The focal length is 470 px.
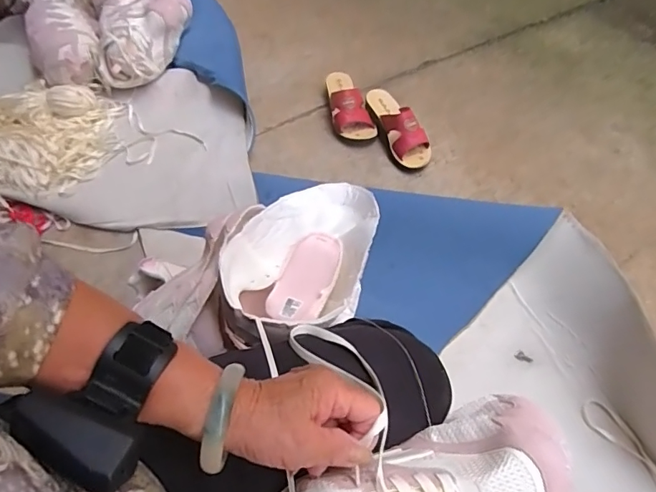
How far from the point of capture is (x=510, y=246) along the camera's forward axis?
83.4 cm

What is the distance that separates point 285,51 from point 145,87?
36.6 centimetres

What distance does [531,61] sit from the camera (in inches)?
46.94

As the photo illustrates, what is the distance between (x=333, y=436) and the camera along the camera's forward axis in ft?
1.009

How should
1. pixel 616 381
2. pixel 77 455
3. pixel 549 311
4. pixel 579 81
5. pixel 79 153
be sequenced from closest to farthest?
pixel 77 455, pixel 616 381, pixel 549 311, pixel 79 153, pixel 579 81

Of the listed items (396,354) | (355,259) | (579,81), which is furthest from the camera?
(579,81)

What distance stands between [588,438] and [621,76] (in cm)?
89.4

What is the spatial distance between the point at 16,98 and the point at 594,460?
1300 millimetres

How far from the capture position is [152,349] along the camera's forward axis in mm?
284

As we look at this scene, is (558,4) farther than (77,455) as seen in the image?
Yes

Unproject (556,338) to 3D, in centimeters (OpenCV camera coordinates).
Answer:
(37.8, 15.3, 78.4)

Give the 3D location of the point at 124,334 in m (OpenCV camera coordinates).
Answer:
(-0.123, 0.054, 0.283)

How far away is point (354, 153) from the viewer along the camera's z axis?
1039 mm

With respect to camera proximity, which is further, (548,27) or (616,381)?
(548,27)

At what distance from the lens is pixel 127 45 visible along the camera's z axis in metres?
1.057

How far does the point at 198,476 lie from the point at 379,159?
2.559ft

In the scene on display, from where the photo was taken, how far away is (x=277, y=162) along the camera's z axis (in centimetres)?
104.5

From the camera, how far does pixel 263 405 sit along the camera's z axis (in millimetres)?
285

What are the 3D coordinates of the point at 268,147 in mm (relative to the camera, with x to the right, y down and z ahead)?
(-133, -220, 1055)

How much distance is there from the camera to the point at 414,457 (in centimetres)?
35.5

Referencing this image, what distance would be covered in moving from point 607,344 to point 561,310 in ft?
0.275

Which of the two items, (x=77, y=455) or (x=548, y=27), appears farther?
(x=548, y=27)

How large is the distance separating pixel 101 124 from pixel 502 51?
1.004 m
